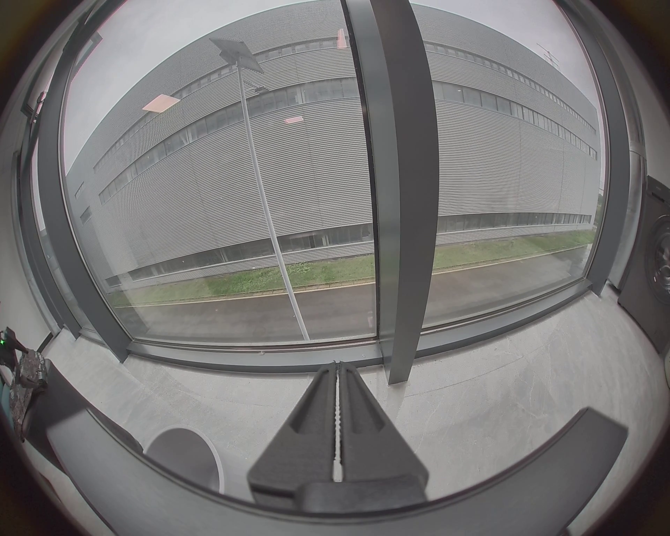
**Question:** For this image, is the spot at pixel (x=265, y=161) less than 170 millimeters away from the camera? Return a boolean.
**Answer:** false

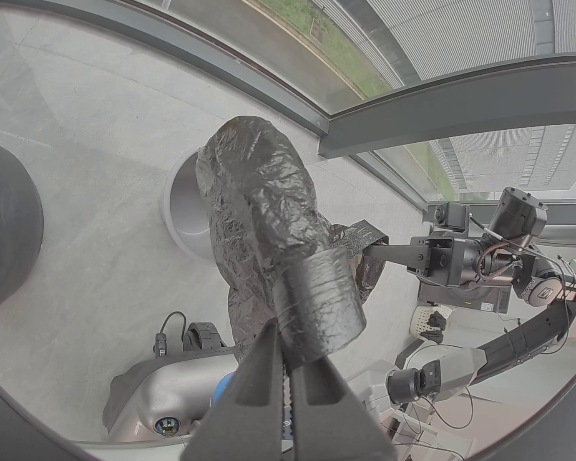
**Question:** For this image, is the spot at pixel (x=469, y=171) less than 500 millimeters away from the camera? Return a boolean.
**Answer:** false

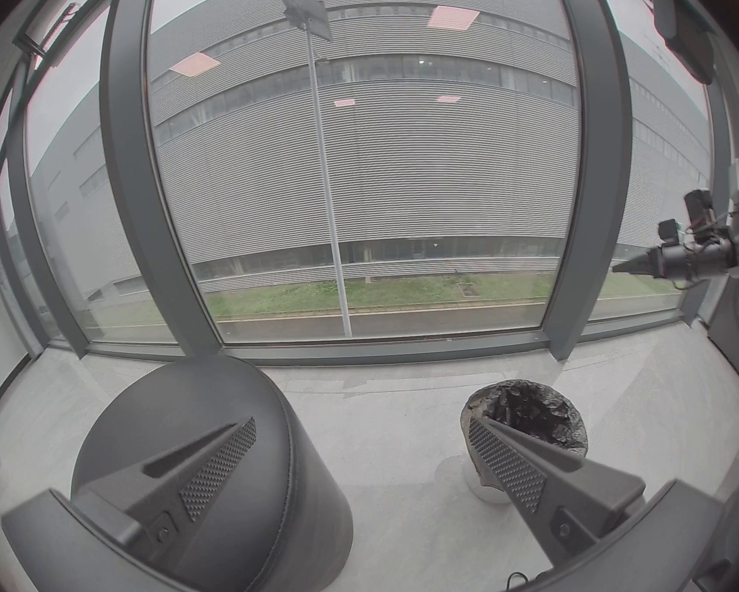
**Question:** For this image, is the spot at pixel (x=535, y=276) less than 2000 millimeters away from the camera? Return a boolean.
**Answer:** true

